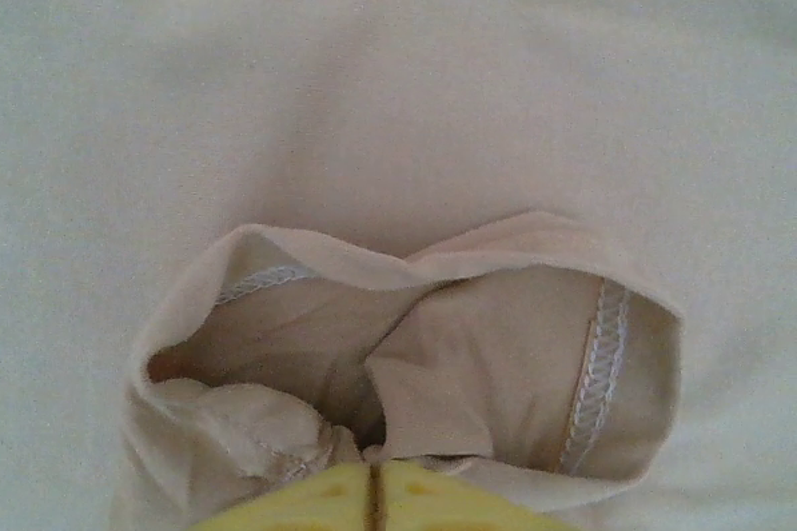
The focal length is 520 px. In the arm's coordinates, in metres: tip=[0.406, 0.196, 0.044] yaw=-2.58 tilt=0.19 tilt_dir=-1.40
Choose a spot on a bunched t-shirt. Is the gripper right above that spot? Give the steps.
Bunched t-shirt: at (450, 347)
Going straight down, the gripper lands at: (371, 438)
Error right in the picture: about 0.016 m
Error up in the picture: about 0.020 m
Picture right, in the arm's axes = (cos(yaw), sin(yaw)) = (cos(-2.58), sin(-2.58)) = (-0.846, -0.533)
Picture up, in the arm's axes = (-sin(yaw), cos(yaw)) = (0.533, -0.846)
Move = error right * picture right + error up * picture up = 0.016 * (-0.846, -0.533) + 0.020 * (0.533, -0.846) = (-0.003, -0.025) m
Goal = tip + move = (0.406, 0.196) + (-0.003, -0.025) = (0.403, 0.171) m
Length of the move = sqrt((-0.003)^2 + (-0.025)^2) = 0.025 m
Lined up (within 0.02 m)? 0.025 >= 0.02, so no
